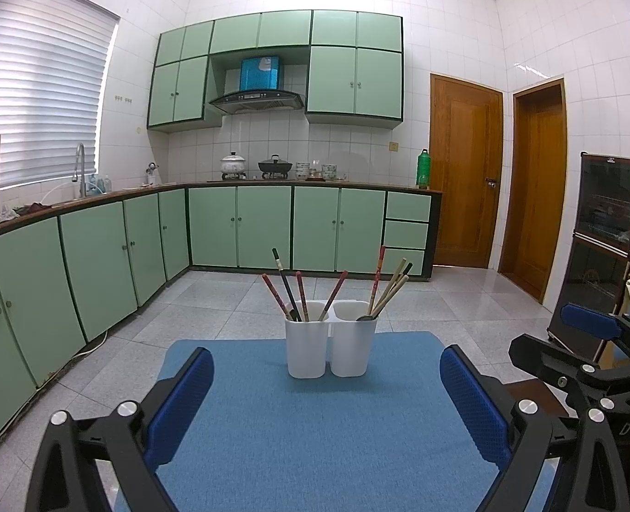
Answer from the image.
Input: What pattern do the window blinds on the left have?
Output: The blinds have horizontal stripes.
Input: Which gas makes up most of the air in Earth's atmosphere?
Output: Nitrogen
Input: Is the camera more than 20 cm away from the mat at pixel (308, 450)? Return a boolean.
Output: true
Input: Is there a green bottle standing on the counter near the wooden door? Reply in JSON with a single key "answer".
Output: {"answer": "yes"}
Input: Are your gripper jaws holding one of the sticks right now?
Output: No, none of the sticks are in your gripper jaws.
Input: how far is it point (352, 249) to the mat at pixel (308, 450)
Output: 199 cm
